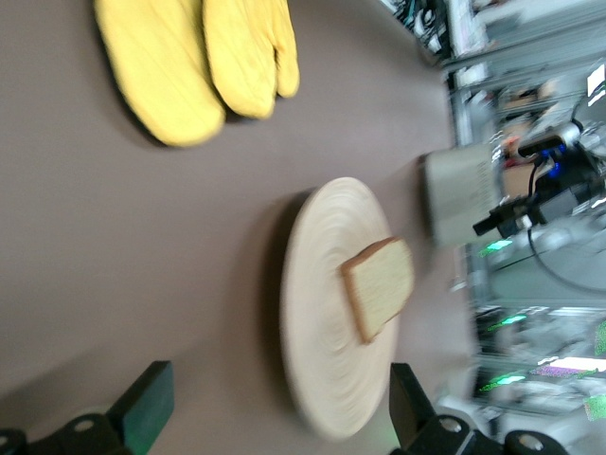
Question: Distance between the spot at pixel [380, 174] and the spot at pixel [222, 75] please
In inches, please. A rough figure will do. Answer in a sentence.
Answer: The Euclidean distance from the spot at pixel [380, 174] to the spot at pixel [222, 75] measures 18 in.

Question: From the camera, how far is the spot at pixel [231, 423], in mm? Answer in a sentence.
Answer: Looking through the camera, the spot at pixel [231, 423] is about 309 mm away.

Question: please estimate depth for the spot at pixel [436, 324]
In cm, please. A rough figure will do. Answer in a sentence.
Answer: The spot at pixel [436, 324] appears at a camera distance of 97 cm.

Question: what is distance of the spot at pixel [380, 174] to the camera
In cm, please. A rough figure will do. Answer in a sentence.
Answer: The spot at pixel [380, 174] is at a depth of 68 cm.

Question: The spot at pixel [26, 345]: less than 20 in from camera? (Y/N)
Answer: Y

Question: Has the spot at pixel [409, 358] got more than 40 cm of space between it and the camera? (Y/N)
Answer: Y

